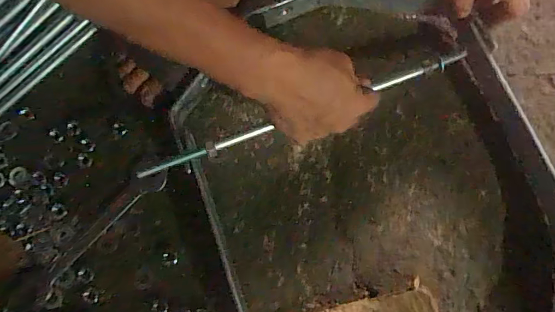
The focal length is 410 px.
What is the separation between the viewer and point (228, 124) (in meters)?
0.53

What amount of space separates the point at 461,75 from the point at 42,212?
1.808ft

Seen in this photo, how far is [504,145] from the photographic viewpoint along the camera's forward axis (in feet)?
1.66

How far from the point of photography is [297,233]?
1.628 ft

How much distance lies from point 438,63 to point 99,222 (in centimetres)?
45.2

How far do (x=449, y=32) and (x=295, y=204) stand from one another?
0.991ft

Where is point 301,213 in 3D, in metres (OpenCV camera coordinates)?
(0.030, 0.070, 0.500)

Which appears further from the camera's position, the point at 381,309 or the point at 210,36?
the point at 381,309

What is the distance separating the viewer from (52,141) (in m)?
0.53

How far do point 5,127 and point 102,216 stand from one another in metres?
0.18

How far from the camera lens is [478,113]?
0.52 m

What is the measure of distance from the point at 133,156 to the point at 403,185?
0.35 meters

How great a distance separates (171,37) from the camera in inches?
13.70

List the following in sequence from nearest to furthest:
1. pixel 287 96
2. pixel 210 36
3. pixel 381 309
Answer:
1. pixel 210 36
2. pixel 287 96
3. pixel 381 309

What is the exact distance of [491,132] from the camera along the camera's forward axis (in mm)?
509

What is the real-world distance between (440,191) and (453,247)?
0.223 feet

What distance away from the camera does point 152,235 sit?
0.50 metres

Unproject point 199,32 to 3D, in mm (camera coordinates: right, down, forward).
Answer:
(-67, -106, 352)

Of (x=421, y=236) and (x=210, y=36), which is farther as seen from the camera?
(x=421, y=236)

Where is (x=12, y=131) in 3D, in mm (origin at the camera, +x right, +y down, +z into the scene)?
(-342, -31, 531)

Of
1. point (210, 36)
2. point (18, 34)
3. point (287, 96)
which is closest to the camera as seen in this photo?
point (210, 36)

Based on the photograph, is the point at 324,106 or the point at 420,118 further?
the point at 420,118

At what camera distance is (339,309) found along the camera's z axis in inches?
18.36
